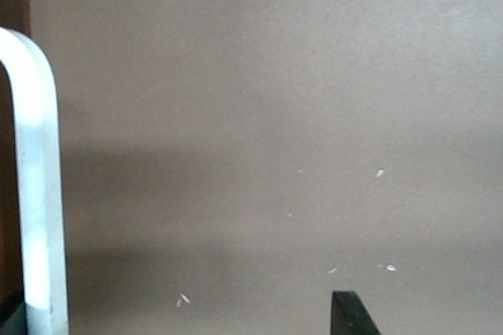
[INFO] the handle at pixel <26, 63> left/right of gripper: Left.
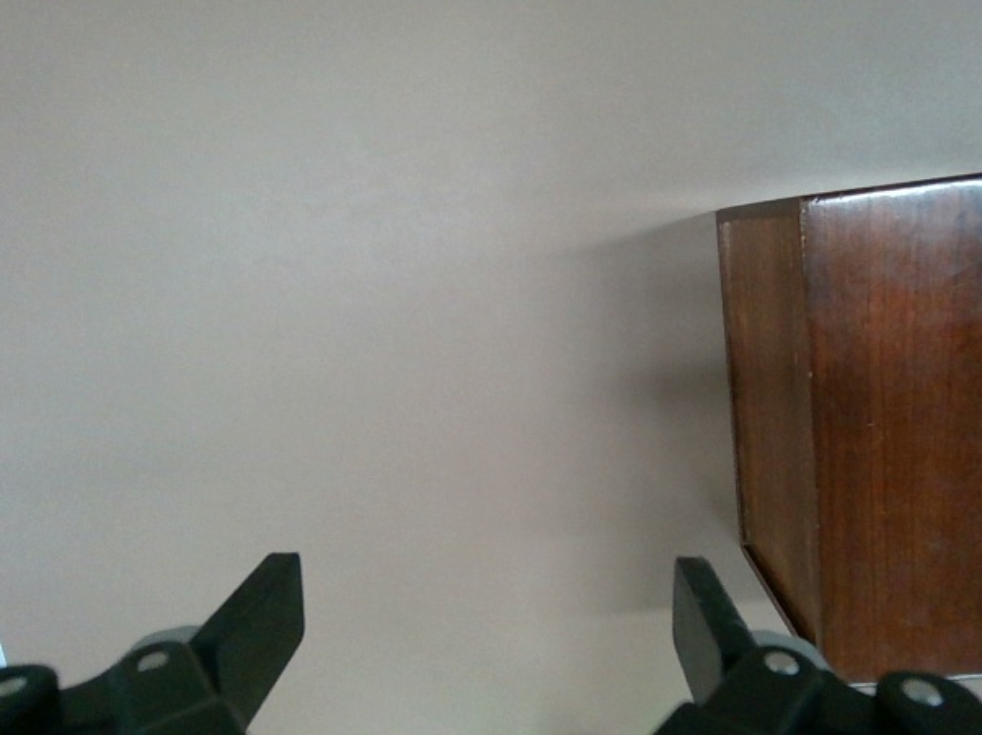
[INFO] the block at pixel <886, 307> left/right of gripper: Right.
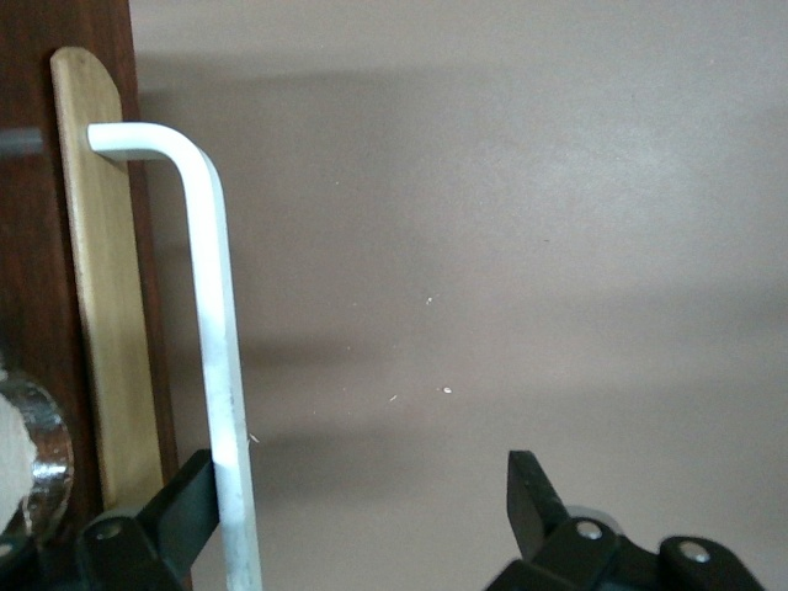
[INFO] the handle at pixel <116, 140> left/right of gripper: Left.
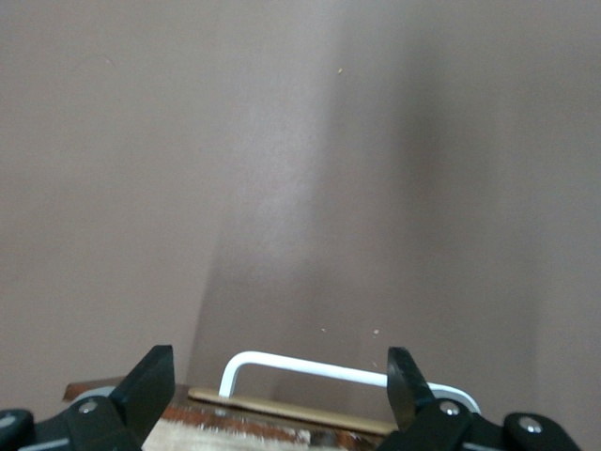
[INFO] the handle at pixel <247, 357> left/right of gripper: Left.
